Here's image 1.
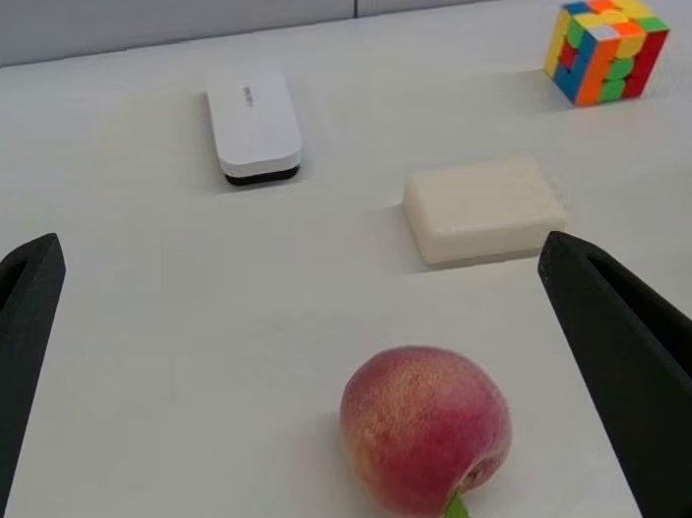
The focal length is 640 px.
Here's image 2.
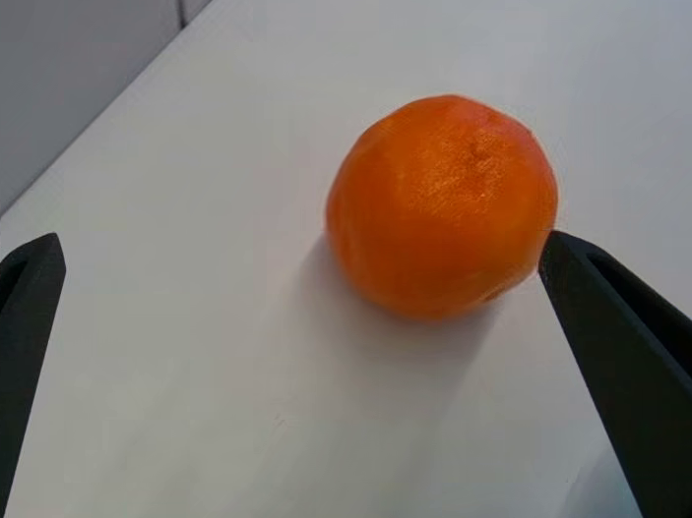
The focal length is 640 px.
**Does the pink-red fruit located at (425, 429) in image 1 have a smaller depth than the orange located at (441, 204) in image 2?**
No

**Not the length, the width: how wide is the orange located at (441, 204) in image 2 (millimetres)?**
76 millimeters

